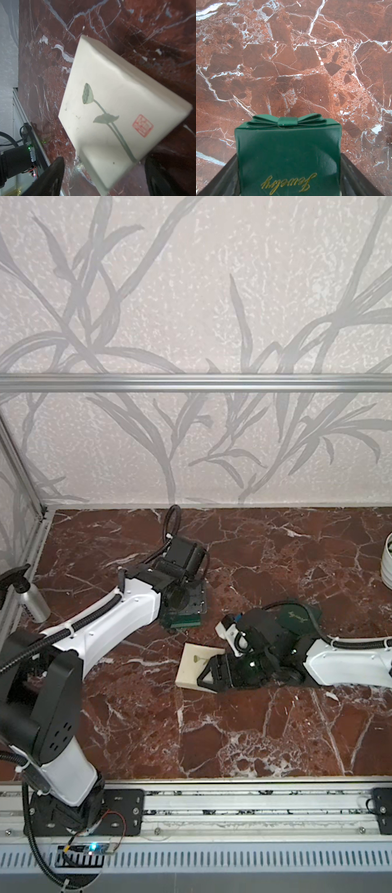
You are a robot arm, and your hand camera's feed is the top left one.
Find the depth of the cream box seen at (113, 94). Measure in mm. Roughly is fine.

approximately 69 millimetres

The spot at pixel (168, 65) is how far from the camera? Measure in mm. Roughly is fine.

approximately 78 millimetres

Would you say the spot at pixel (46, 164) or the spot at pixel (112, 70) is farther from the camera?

the spot at pixel (46, 164)

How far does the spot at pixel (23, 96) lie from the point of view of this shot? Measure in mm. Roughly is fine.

approximately 389 millimetres

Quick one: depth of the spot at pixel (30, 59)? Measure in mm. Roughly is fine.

approximately 307 millimetres

